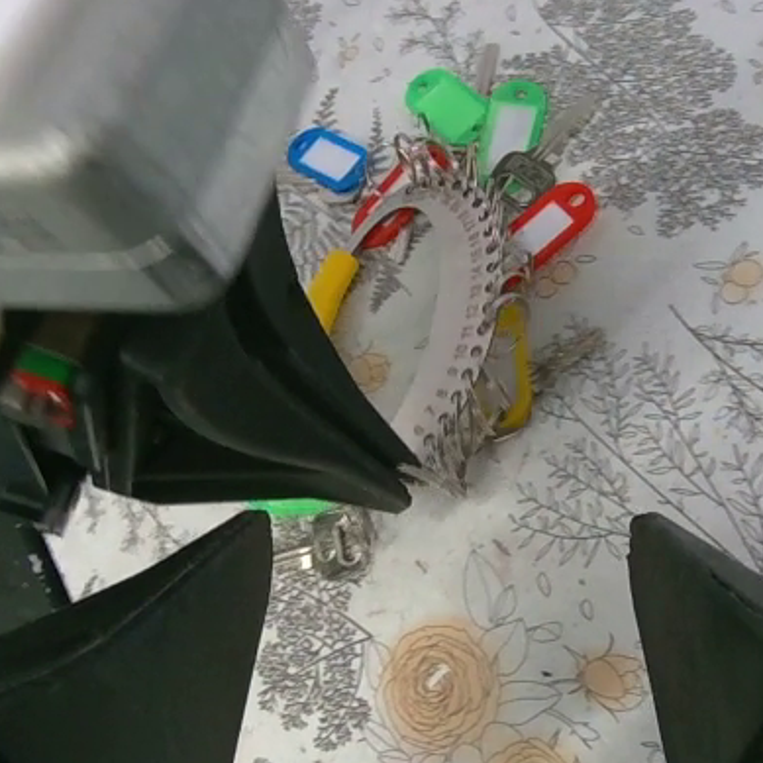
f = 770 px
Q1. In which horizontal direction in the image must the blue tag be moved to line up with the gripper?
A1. Right

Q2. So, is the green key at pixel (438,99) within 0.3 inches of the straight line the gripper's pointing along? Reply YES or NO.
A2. NO

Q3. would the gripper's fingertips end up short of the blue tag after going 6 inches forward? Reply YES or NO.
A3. YES

